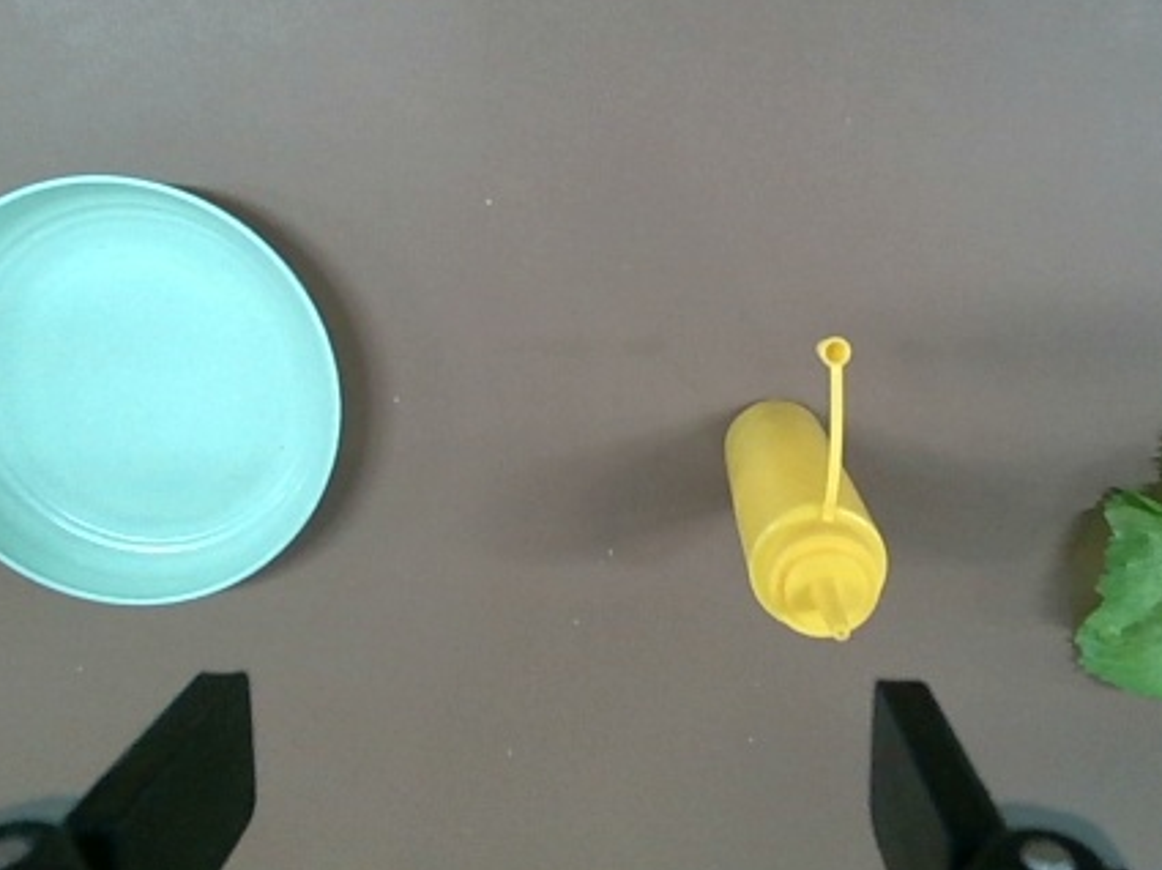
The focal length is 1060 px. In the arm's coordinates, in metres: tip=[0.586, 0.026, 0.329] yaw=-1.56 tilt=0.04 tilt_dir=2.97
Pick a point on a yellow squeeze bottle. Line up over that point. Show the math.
Yellow squeeze bottle: at (813, 545)
Spot straight below the gripper: (616, 334)
Gap right in the image ≈ 0.067 m
Gap up in the image ≈ -0.047 m
Image right, in the arm's axes = (cos(yaw), sin(yaw)) = (cos(-1.56), sin(-1.56)) = (0.011, -1.000)
Image up, in the arm's axes = (-sin(yaw), cos(yaw)) = (1.000, 0.011)
Move = gap right × image right + gap up × image up = 0.067 × (0.011, -1.000) + (-0.047) × (1.000, 0.011) = (-0.046, -0.068) m
New position = tip + move = (0.586, 0.026) + (-0.046, -0.068) = (0.540, -0.042) m
Distance to move = √((-0.046)² + (-0.068)²) = 0.082 m
Already lined up (within 0.02 m)? 0.082 ≥ 0.02, so no
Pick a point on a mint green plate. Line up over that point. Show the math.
Mint green plate: at (121, 395)
Spot straight below the gripper: (616, 334)
Gap right in the image ≈ -0.232 m
Gap up in the image ≈ -0.024 m
Image right, in the arm's axes = (cos(yaw), sin(yaw)) = (cos(-1.56), sin(-1.56)) = (0.011, -1.000)
Image up, in the arm's axes = (-sin(yaw), cos(yaw)) = (1.000, 0.011)
Move = gap right × image right + gap up × image up = -0.232 × (0.011, -1.000) + (-0.024) × (1.000, 0.011) = (-0.027, 0.232) m
New position = tip + move = (0.586, 0.026) + (-0.027, 0.232) = (0.559, 0.258) m
Distance to move = √((-0.027)² + 0.232²) = 0.234 m
Already lined up (within 0.02 m)? 0.234 ≥ 0.02, so no
